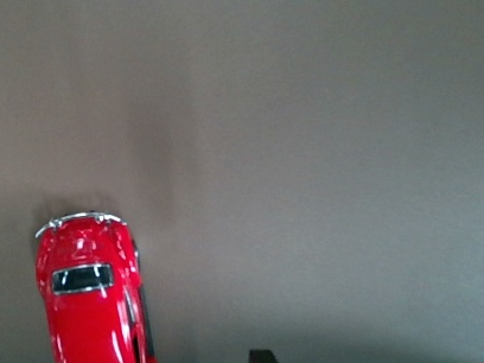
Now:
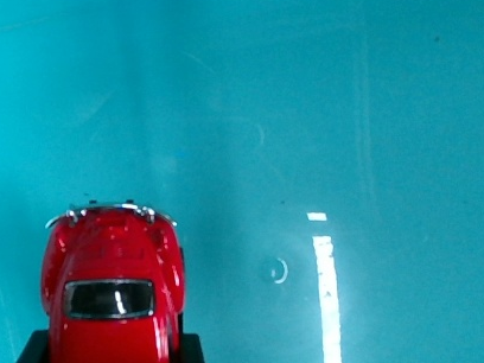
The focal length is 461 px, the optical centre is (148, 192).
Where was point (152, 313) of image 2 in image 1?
moved
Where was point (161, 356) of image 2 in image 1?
moved
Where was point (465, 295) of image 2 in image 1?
out of view
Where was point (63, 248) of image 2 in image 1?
moved
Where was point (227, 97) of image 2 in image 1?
out of view
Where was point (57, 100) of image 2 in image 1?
out of view
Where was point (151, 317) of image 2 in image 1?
moved
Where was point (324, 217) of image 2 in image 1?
out of view
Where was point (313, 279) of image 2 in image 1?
out of view
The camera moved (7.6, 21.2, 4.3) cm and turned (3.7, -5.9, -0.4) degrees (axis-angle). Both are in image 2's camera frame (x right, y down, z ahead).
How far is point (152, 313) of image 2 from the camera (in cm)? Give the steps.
Match in image 1: it moved, so can't triangulate
Depth ≈ 12.7 cm
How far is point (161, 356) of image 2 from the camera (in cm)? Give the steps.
Match in image 1: it moved, so can't triangulate
Depth ≈ 12.7 cm
